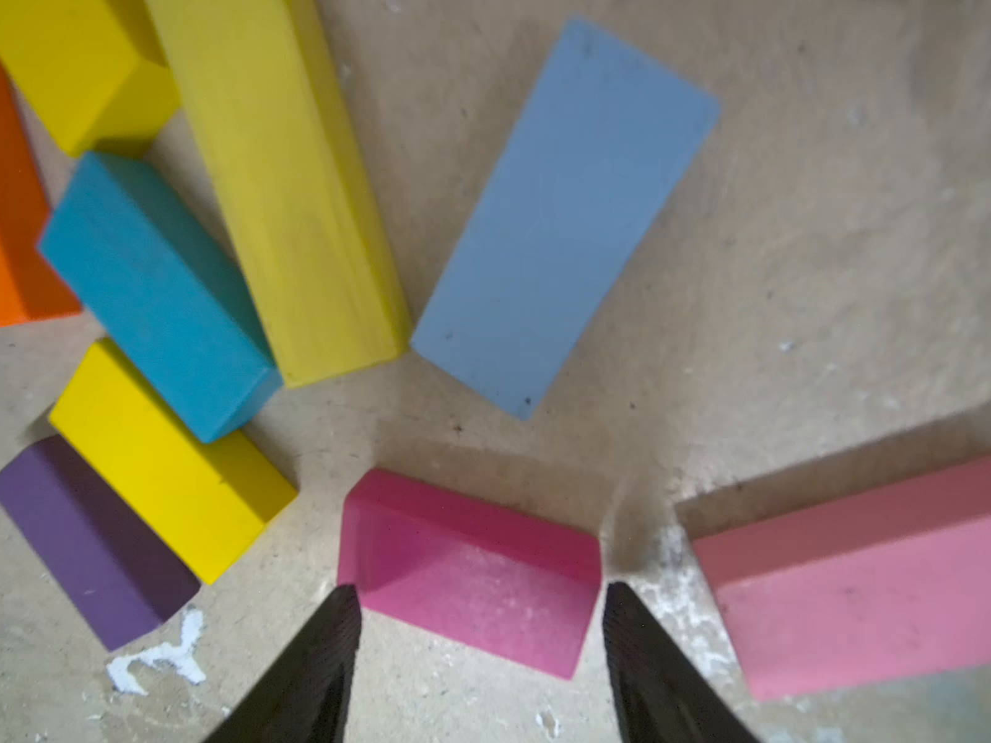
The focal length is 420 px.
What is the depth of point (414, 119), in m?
0.090
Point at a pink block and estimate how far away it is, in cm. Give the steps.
Location: (490, 576)
Edges: (341, 532), (593, 611)
Size in pixels = √((593 − 341)² + (611 − 532)²) = 264 px
Actual size ≈ 6.0 cm
Distance = focal length × actual size / size in pixels = 420 × 6.0 / 264 = 9.5 cm
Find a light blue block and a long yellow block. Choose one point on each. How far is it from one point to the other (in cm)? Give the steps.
Light blue block: pixel (614, 125), depth ≈ 6.9 cm
Long yellow block: pixel (246, 50), depth ≈ 8.0 cm
Difference across the image ≈ 7.0 cm
Depth difference = 8.0 − 6.9 = 1.1 cm
Straight-line distance = √(difference across the image² + depth difference²) = √(7.0² + 1.1²) = 7.1 cm
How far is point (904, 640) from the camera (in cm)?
7.9
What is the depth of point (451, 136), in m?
0.089
